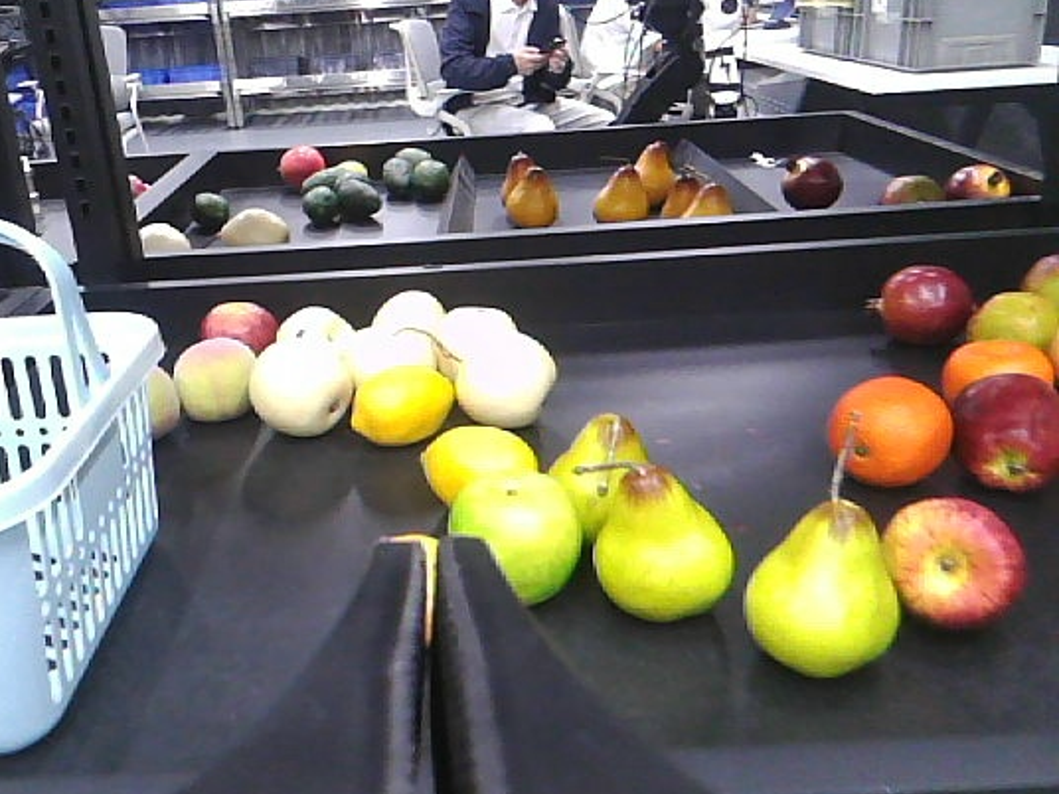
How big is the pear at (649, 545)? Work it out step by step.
Actual size ~ 7.5 cm
Opposite edges: (611, 506), (710, 606)
Apparent size = sqrt((710 - 611)**2 + (606 - 506)**2) = 141 px
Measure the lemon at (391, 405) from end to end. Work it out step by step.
Actual size ~ 8.0 cm
Opposite edges: (352, 405), (451, 405)
Apparent size = 451 - 352 = 99 px
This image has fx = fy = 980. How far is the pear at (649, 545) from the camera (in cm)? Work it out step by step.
Depth = focal length * actual size / apparent size = 980 * 7.5 / 141 = 52.1 cm
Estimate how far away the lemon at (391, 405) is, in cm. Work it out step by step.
Depth = focal length * actual size / apparent size = 980 * 8.0 / 99 = 79.2 cm
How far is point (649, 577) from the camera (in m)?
0.535
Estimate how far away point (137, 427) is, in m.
0.623
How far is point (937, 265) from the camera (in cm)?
100.3
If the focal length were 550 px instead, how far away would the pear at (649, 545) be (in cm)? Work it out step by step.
Depth = focal length * actual size / apparent size = 550 * 7.5 / 141 = 29.3 cm
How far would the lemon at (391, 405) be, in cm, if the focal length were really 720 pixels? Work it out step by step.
Depth = focal length * actual size / apparent size = 720 * 8.0 / 99 = 58.2 cm
